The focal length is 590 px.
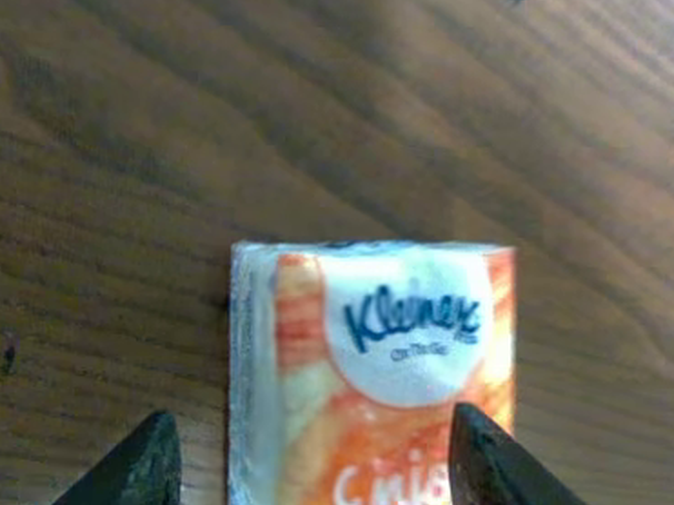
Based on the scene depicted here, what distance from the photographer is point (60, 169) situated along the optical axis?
0.099 metres

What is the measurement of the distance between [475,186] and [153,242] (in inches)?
3.11

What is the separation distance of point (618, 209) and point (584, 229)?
0.016 m

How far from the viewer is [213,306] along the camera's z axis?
0.373 feet

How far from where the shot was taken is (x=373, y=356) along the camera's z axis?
0.311ft

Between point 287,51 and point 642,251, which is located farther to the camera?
point 642,251

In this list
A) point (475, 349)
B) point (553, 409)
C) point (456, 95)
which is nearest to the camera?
point (475, 349)

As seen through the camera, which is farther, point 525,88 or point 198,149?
point 525,88

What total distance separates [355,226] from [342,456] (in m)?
0.052

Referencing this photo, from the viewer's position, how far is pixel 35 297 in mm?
97

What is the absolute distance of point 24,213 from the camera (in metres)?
0.096

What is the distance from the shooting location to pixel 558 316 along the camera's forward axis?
163mm

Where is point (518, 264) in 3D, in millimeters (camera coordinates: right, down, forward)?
(47, 3, 154)

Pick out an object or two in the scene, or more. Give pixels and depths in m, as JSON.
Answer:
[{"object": "small orange kleenex tissue pack", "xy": [376, 373], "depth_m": 0.095}]

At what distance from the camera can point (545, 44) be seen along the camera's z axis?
0.512 ft

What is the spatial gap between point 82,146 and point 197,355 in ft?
0.144

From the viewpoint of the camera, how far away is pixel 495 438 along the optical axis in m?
0.081

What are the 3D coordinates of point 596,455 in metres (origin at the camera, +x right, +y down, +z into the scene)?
(0.074, 0.058, 0.174)
